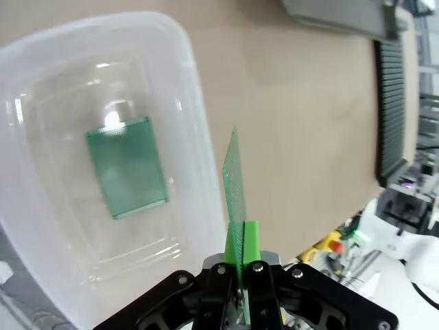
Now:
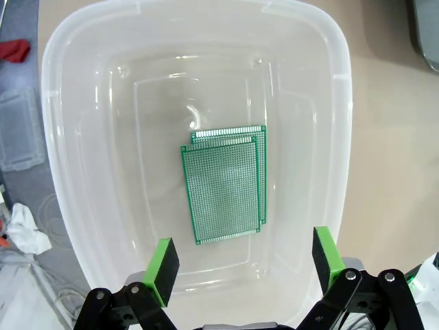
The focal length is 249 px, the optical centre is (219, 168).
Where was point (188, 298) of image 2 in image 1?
[126, 280]
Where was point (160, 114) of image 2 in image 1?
[61, 124]
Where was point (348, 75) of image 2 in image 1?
[190, 62]
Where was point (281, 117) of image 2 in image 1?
[161, 105]
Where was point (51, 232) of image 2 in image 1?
[10, 258]
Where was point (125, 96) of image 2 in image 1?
[32, 115]
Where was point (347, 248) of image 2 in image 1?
[261, 209]
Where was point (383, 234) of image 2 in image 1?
[296, 190]
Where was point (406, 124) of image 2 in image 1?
[295, 87]
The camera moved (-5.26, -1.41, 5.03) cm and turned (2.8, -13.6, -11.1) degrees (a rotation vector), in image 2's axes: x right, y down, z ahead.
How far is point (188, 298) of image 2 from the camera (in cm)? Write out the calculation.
In image 1: (126, 280)
Lens distortion: too large to triangulate
Depth by eye ≈ 32.0 cm
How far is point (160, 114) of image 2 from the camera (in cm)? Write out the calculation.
In image 1: (61, 124)
Lens distortion: too large to triangulate
Depth by eye ≈ 23.8 cm
